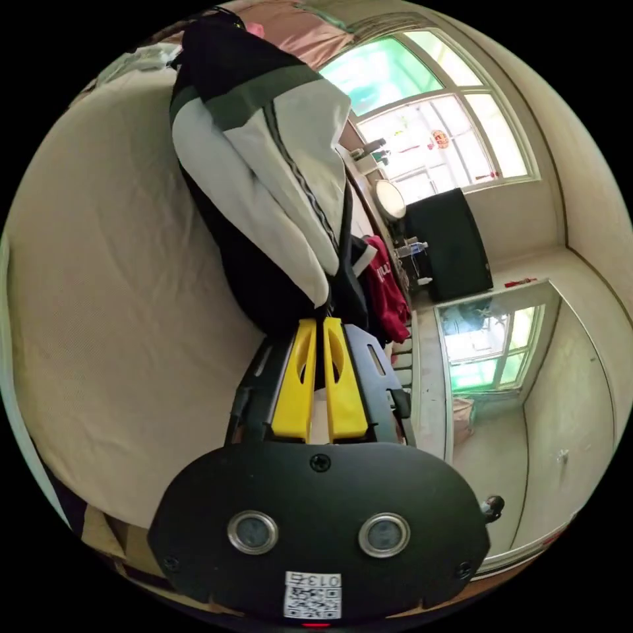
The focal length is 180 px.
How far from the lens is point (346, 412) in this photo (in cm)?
6.5

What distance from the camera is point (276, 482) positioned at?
0.039m

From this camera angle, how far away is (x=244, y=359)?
0.200 metres

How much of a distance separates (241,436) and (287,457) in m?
0.022

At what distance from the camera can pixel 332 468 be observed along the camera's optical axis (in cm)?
4.3

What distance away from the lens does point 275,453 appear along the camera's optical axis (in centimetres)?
4.6

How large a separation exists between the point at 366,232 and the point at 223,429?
0.923m

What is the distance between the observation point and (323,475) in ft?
0.134

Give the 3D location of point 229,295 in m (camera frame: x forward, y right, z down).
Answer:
(0.195, -0.101, -0.029)

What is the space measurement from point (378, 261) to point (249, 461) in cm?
59.3

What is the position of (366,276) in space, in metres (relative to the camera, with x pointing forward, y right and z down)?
(0.478, 0.132, -0.120)

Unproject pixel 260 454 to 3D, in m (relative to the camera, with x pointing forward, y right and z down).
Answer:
(0.046, -0.017, 0.040)

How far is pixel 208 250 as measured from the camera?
177 mm

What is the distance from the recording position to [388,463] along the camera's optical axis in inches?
1.67

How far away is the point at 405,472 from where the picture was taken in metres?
0.039
